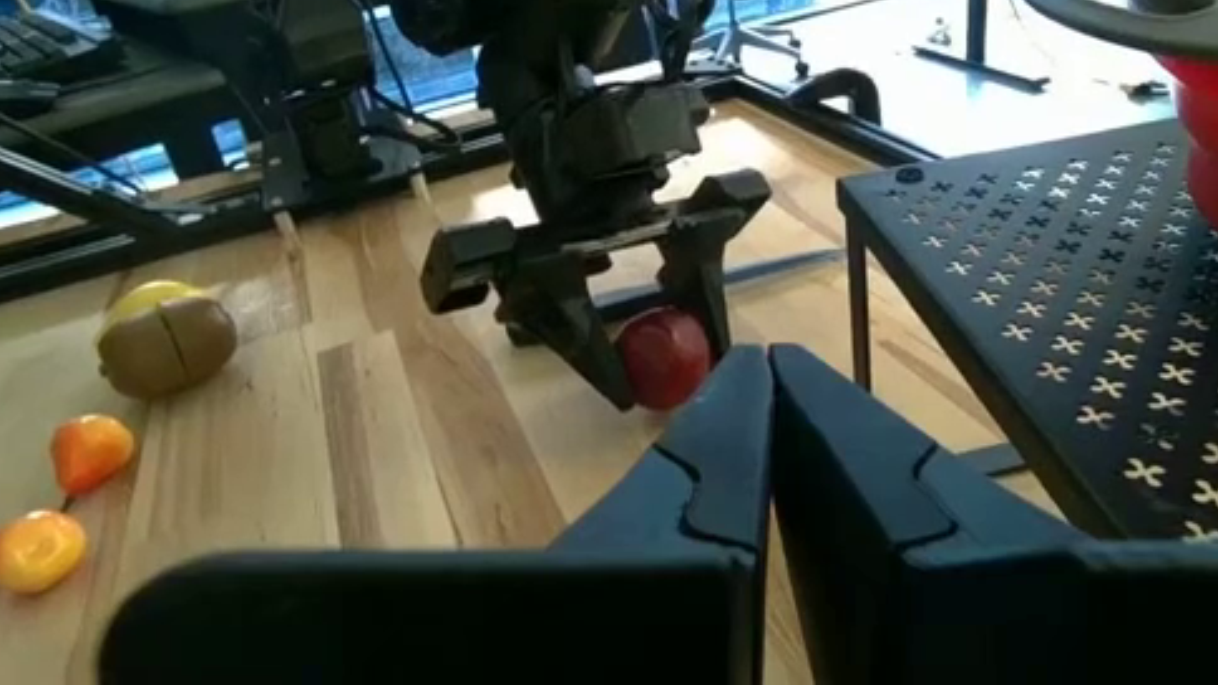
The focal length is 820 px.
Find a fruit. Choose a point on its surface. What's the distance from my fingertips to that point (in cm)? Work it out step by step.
Where the fingertips would meet: pixel (779, 370), depth ≈ 10.9 cm
Fruit: pixel (39, 550), depth ≈ 33.1 cm
Ahead = object depth − fingertip depth = 33.1 − 10.9 = 22.2 cm
Right of the fingertips ≈ -28.3 cm
Down from the fingertips ≈ 11.2 cm
Distance = √(ahead² + right² + down²) = √(22.2² + (-28.3)² + 11.2²) = 37.7 cm
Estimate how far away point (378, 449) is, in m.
0.395
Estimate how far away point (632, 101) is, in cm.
36.3
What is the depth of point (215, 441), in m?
0.414
